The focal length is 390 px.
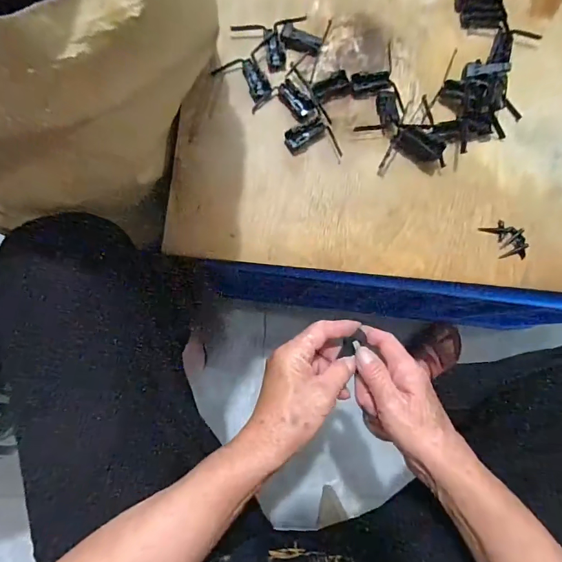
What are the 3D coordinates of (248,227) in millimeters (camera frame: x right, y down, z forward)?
(-35, -56, 415)

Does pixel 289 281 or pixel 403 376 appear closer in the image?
pixel 403 376

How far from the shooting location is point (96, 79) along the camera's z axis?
0.32m

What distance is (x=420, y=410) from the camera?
0.31 metres

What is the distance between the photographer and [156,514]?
0.28 metres

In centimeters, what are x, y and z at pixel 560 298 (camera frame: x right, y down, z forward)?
(31.0, 2.0, 43.5)

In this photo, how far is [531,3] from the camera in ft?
1.56

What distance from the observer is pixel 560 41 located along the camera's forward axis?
471mm

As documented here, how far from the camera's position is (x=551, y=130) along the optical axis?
45.6 centimetres

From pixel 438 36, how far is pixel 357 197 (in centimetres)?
22.4

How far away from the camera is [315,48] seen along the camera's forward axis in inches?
17.48

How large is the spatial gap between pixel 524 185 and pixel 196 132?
37.3 cm

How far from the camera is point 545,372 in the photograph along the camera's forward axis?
1.273 feet

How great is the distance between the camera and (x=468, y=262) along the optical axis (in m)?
0.42

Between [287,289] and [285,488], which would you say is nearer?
[287,289]

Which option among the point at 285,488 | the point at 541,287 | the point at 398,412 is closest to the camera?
the point at 398,412

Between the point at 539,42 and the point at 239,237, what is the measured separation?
1.390 feet

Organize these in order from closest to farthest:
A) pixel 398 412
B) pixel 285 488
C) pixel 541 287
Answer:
1. pixel 398 412
2. pixel 541 287
3. pixel 285 488

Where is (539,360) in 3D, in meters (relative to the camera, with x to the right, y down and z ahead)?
(0.261, 0.080, 0.394)

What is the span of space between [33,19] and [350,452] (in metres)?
0.69

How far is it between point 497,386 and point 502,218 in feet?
0.61

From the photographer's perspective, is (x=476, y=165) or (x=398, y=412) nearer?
(x=398, y=412)

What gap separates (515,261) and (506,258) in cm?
1.0
